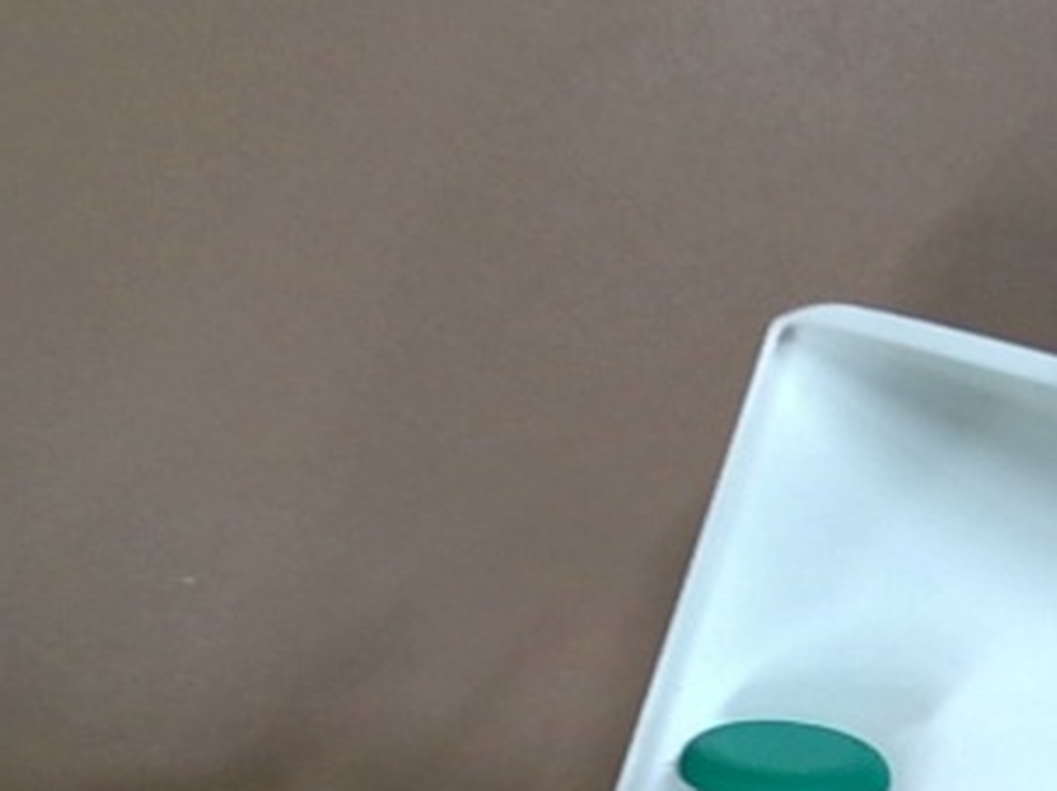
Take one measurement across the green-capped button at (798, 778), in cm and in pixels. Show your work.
Physical span ≈ 3.6 cm
Edges: (684, 778), (890, 778)
Apparent span = 890 - 684 = 206 px
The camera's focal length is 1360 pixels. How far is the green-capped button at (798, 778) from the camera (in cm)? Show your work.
Distance from the camera = focal length × physical span / apparent span = 1360 × 3.6 / 206 = 23.8 cm
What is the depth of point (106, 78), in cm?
32.5
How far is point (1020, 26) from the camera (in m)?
0.331
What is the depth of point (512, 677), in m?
0.346
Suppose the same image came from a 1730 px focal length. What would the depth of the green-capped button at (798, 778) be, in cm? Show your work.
Distance from the camera = focal length × physical span / apparent span = 1730 × 3.6 / 206 = 30.2 cm
